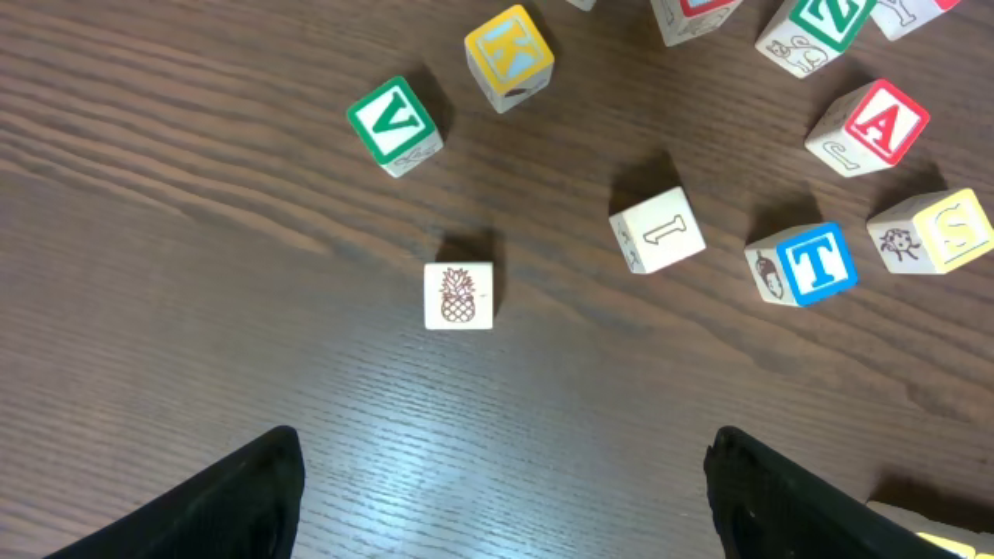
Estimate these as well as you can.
If you subtract the horizontal image position of the pineapple block @ column 457, row 280 from that of the blue-lettered cube @ column 802, row 266, measured from the left edge, is the result positive?
Answer:
yes
Putting the yellow-topped cube @ column 508, row 55 and the blue-lettered cube @ column 802, row 266 in a lunchbox without changing their sideways order in the image, on which side does the yellow-topped cube @ column 508, row 55 end up: left or right?
Answer:
left
Sweeping upward from the bottom border of the picture, would the yellow-topped cube @ column 508, row 55 be reached after the pineapple block @ column 457, row 280?
Answer:
yes
